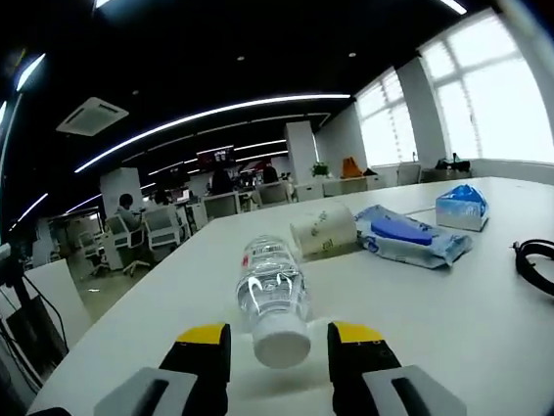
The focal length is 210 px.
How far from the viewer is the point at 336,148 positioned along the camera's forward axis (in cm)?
595.6

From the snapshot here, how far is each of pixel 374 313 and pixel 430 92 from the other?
12.689ft

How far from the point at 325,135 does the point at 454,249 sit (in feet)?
21.462

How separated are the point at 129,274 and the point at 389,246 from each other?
381.9 centimetres

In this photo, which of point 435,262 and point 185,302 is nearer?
point 435,262

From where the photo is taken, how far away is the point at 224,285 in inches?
10.02

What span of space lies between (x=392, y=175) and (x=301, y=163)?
271.9 cm

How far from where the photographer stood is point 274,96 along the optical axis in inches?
163.92

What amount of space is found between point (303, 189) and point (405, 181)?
5.713 ft

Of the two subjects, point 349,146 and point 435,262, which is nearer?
point 435,262

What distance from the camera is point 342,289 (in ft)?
0.637

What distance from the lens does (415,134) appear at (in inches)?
117.77

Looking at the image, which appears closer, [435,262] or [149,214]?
[435,262]

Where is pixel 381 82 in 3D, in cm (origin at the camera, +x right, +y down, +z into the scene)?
(223.7, -284.4, 355.4)

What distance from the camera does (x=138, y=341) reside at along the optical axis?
0.465ft

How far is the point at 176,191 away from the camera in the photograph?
14.149 ft

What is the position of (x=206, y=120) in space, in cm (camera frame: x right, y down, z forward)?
(-181.1, -225.4, 477.5)

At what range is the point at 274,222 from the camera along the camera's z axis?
62.1 centimetres

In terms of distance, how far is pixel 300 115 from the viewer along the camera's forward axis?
5632 mm

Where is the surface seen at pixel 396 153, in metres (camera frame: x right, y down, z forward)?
(2.451, -1.193, 3.681)

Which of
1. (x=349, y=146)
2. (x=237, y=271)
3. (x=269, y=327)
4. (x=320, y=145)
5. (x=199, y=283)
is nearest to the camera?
(x=269, y=327)

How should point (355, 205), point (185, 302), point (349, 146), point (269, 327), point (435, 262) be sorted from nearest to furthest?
point (269, 327)
point (435, 262)
point (185, 302)
point (355, 205)
point (349, 146)

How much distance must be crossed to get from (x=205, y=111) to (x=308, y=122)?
3039mm
